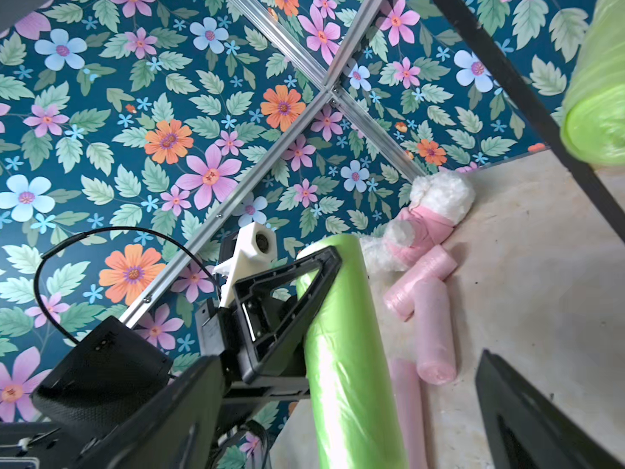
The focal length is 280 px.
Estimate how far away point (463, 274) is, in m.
0.47
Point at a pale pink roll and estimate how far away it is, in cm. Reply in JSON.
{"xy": [436, 264], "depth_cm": 47.7}
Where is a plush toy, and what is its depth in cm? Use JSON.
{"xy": [442, 195], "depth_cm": 51.7}
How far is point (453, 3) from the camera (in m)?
0.15
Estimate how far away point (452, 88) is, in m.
0.57
